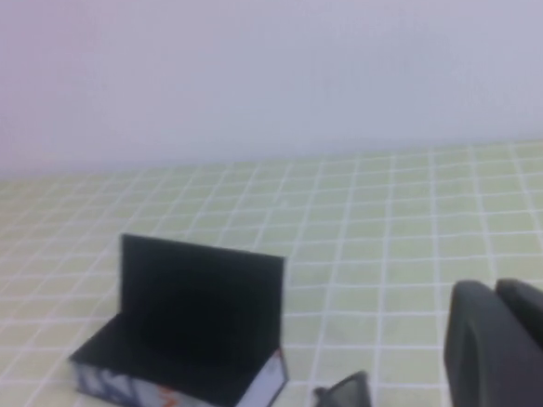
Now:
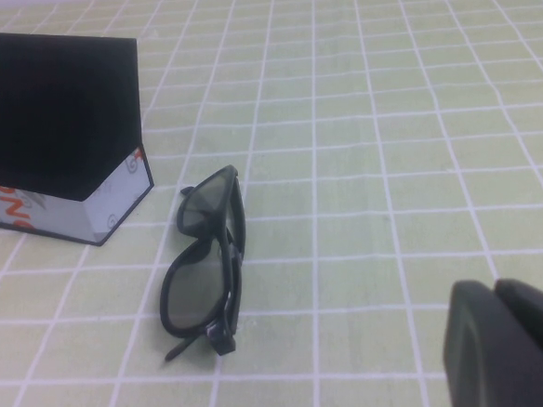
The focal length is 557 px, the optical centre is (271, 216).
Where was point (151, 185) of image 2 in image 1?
[285, 380]
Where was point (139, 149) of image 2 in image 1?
[277, 350]
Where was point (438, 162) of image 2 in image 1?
out of view
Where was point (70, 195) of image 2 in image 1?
[219, 402]
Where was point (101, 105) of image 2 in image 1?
[247, 314]
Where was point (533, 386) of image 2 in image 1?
on the gripper
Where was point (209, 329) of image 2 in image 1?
out of view
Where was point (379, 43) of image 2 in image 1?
[501, 222]
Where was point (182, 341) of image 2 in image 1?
out of view
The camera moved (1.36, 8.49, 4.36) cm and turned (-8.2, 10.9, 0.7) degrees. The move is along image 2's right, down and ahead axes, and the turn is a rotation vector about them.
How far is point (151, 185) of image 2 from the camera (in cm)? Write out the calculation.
Same point in image 1: (285, 380)
Lens distortion: small
Without the rotation = (285, 380) rotated by (8.2, -10.9, -0.7) degrees = (181, 298)
Shift in y = 298 - 185 = 113 px
Pixels from centre = 298 - 216 = 82 px
Depth = (focal length * move down - pixels from centre * move ahead) / shift = (557 * 8.49 - 82 * 4.36) / 113 = (4728.93 - 357.52) / 113 = 4371.41 / 113 = 38.7 cm
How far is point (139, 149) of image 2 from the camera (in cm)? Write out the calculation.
Same point in image 1: (277, 350)
Lens distortion: small
Without the rotation = (277, 350) rotated by (8.2, -10.9, -0.7) degrees = (172, 270)
Shift in y = 270 - 149 = 121 px
Pixels from centre = 270 - 216 = 54 px
Depth = (focal length * move down - pixels from centre * move ahead) / shift = (557 * 8.49 - 54 * 4.36) / 121 = (4728.93 - 235.44) / 121 = 4493.49 / 121 = 37.1 cm
